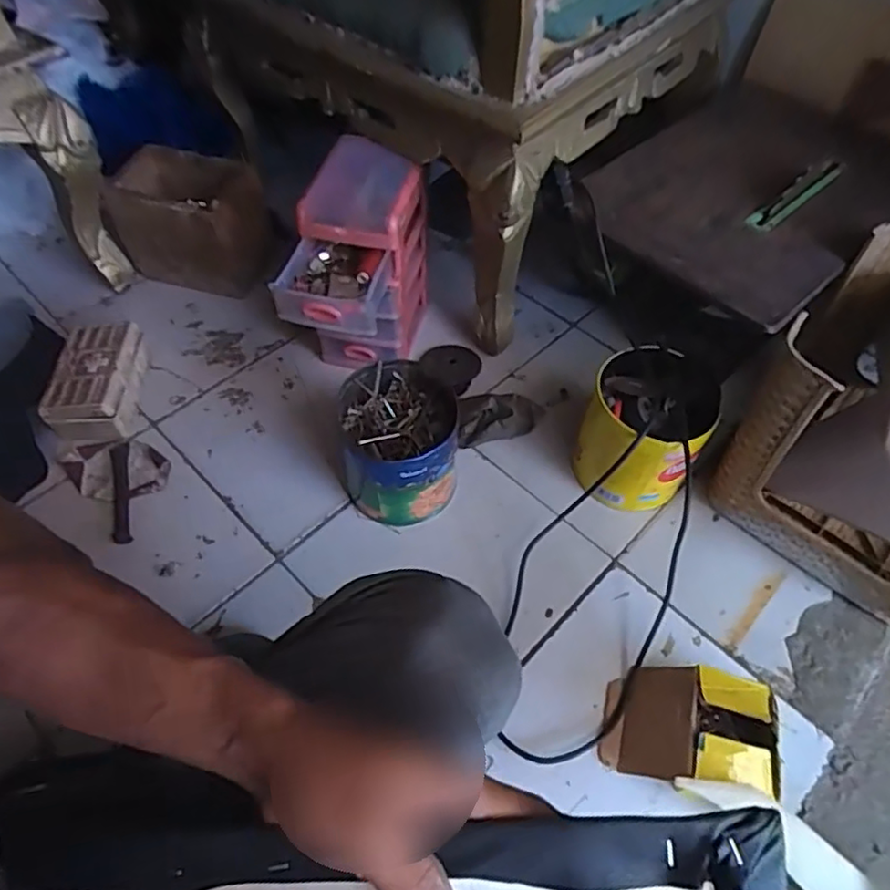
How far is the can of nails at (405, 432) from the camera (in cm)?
79.1
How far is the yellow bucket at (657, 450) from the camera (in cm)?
79.5
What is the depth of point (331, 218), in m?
0.789
